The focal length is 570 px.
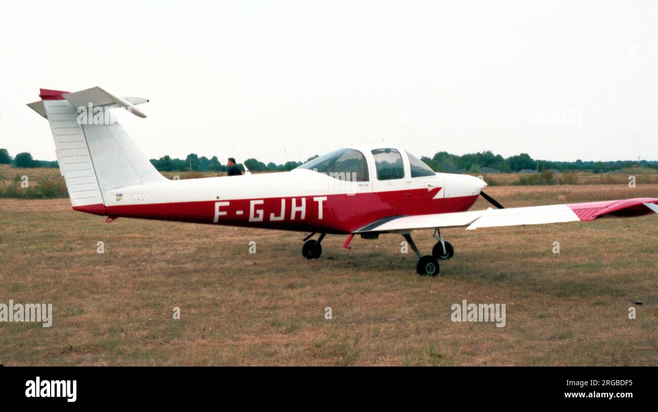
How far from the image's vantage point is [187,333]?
6.06m

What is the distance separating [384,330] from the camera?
20.2ft

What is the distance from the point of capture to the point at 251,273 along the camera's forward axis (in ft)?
31.6

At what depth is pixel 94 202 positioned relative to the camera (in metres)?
8.09

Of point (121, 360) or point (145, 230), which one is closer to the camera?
point (121, 360)

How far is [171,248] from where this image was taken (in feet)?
41.1

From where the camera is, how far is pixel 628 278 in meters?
8.80

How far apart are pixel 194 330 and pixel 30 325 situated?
1.92 metres

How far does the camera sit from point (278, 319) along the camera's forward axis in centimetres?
663

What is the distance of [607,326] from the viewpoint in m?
6.27

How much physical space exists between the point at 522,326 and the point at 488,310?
751 millimetres

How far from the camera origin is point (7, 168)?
30.9 meters

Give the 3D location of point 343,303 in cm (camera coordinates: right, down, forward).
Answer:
(19, 128, 746)

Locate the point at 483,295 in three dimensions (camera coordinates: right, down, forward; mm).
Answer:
(2130, 1238, 7855)

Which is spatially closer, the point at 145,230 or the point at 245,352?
the point at 245,352

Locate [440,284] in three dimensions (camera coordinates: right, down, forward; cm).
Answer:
(167, 118, 853)

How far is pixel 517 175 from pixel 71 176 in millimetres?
47880

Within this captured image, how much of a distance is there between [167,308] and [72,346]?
1.70 m

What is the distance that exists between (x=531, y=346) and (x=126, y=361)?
3.85 meters

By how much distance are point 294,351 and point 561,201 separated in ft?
70.6
